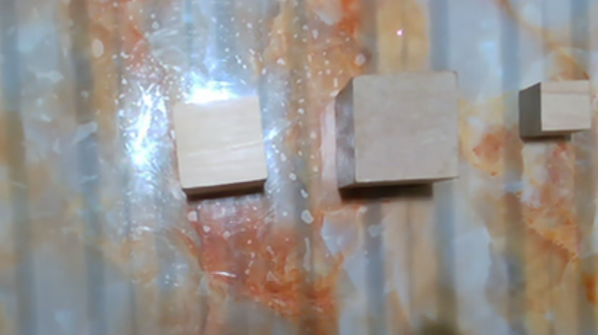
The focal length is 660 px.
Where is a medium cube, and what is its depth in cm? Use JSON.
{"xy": [220, 143], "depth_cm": 37.4}
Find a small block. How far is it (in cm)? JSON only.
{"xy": [554, 108], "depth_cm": 39.3}
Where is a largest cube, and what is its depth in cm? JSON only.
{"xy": [394, 130], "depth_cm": 36.2}
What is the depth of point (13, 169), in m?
0.42
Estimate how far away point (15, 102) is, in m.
0.42
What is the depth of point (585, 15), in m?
0.42
